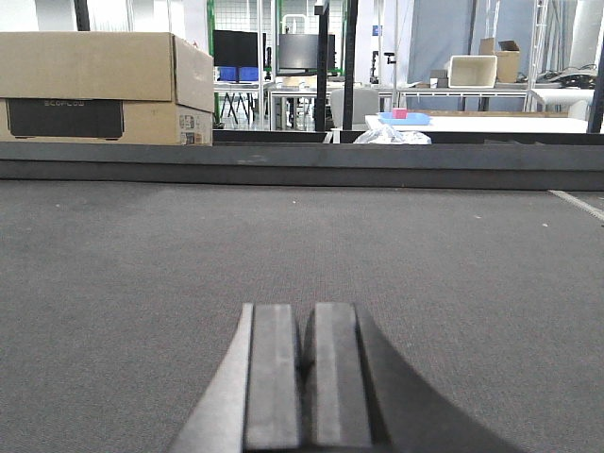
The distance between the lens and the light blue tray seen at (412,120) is 2161 millimetres.
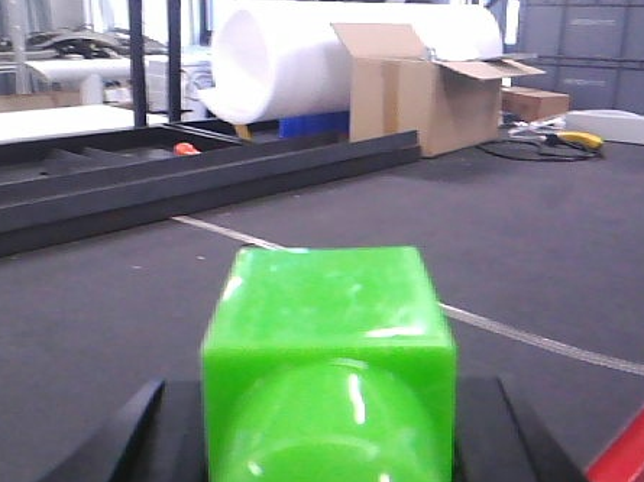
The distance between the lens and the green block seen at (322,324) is 90 millimetres.
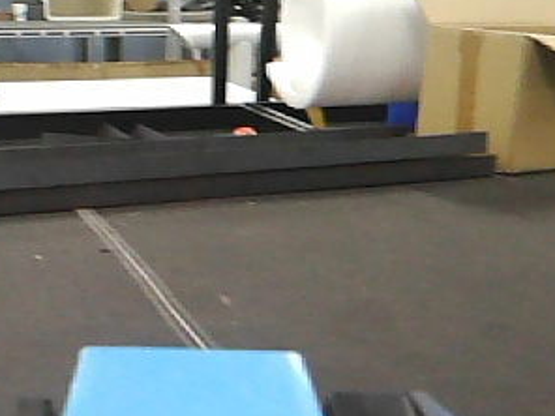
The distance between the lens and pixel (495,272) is 1085 millimetres.
